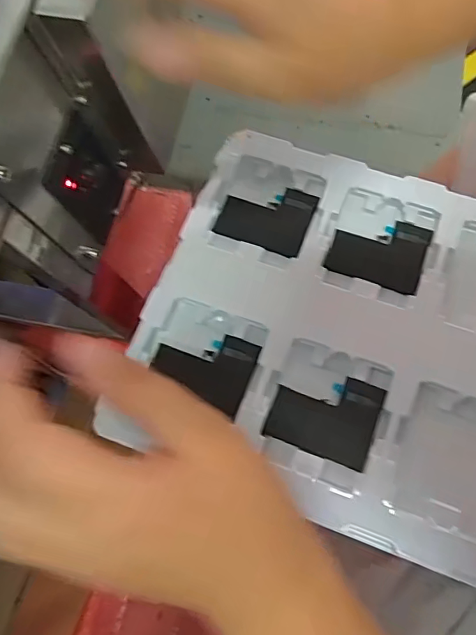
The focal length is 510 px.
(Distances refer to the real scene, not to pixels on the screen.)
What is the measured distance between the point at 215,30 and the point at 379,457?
0.292m

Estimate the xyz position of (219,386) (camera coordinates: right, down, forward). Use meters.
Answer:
(-0.011, 0.050, 0.395)

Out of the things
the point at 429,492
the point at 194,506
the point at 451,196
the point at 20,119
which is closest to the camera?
the point at 194,506

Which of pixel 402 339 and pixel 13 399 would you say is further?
pixel 402 339

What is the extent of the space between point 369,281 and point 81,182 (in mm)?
228

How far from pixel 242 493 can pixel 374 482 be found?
0.198 metres

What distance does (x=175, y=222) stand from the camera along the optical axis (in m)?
1.055

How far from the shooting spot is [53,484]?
17.2 cm

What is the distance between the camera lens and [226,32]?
0.196m

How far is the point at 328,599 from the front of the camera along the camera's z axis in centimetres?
19.3

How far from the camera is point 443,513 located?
1.140ft

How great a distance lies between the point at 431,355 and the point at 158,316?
0.696 ft

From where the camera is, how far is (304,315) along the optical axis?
1.301 ft

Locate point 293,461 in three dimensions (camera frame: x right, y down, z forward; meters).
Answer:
(0.042, 0.100, 0.372)

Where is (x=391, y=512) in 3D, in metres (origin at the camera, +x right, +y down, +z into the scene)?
(0.107, 0.132, 0.352)

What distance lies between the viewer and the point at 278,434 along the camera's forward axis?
38.0cm

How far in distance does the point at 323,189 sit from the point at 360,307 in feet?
0.367

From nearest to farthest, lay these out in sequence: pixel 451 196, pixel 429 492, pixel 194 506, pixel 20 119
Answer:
1. pixel 194 506
2. pixel 429 492
3. pixel 451 196
4. pixel 20 119

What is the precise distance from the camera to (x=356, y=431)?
37.2 cm

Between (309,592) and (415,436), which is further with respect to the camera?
(415,436)

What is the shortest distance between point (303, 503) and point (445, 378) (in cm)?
13.5

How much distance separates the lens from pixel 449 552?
33.8cm

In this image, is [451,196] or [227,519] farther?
[451,196]
